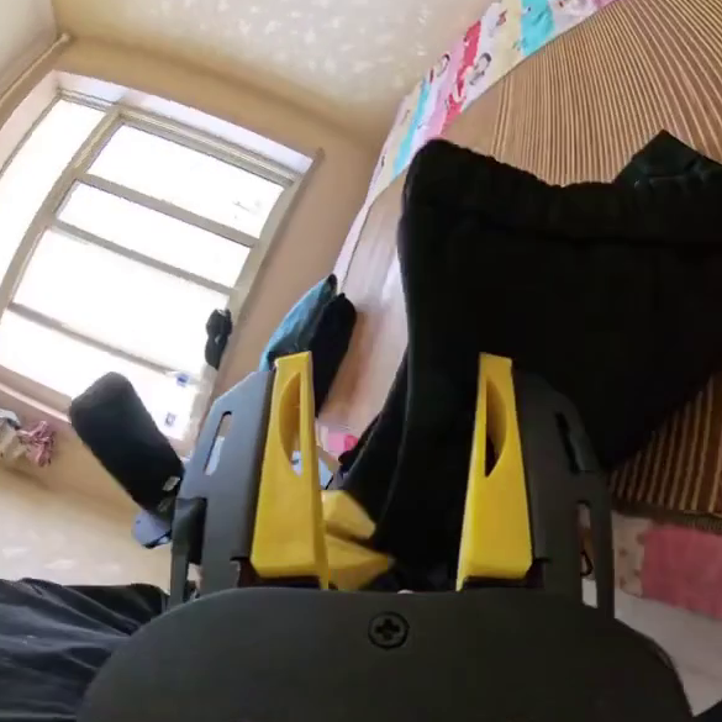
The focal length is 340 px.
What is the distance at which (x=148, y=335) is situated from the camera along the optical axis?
1.566m

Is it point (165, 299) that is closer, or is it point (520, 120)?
point (520, 120)

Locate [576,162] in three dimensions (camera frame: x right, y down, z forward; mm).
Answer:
(253, -240, 323)

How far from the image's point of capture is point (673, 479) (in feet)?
0.492

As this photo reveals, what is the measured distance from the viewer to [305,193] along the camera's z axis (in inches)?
65.18

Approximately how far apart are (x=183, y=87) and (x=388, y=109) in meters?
1.149

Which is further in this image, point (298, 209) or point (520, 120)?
point (298, 209)

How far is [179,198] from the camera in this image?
163.9 centimetres

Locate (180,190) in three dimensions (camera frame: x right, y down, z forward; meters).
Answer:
(-1.003, -0.926, 1.641)

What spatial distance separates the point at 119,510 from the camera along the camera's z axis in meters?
1.274

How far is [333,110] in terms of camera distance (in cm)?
158.5

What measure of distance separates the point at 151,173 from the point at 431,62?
1541 mm

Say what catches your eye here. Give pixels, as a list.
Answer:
- ribbed waistband (585, 198)
- window (104, 241)

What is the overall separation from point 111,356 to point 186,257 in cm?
62.8

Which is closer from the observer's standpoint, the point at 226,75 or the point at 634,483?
the point at 634,483

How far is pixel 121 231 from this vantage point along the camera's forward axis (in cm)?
152.5

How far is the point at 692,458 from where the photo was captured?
142mm

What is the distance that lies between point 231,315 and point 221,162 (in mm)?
929
